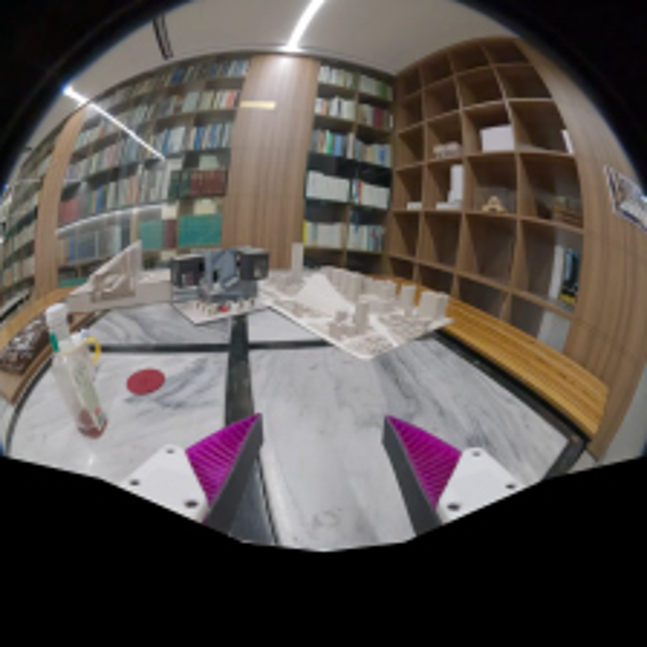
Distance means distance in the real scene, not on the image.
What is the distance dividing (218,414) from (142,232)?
2.415m

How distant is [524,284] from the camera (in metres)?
1.304

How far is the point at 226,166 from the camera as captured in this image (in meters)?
2.010

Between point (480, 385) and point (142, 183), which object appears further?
point (142, 183)

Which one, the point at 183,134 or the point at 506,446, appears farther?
the point at 183,134

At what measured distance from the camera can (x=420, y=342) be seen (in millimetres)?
692

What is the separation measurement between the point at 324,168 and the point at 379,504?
303.8 cm

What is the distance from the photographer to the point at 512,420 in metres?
0.358

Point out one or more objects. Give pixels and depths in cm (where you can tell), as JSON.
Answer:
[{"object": "glass", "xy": [79, 376]}, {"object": "grey marbled table", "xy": [319, 391], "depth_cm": 44.8}, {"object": "wooden bench", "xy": [521, 353], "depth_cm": 84.7}]

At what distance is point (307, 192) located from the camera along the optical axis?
2.185 m

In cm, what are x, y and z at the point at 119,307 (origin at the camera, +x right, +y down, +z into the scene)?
(-81.7, -6.0, 75.8)

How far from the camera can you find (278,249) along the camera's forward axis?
228.3cm

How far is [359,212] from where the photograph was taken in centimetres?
278.5

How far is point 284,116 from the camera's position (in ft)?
5.953

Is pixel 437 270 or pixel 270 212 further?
pixel 437 270

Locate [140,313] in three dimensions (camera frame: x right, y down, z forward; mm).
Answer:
(-655, -33, 723)

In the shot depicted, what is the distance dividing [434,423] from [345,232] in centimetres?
233.1

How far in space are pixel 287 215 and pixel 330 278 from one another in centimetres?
123.6
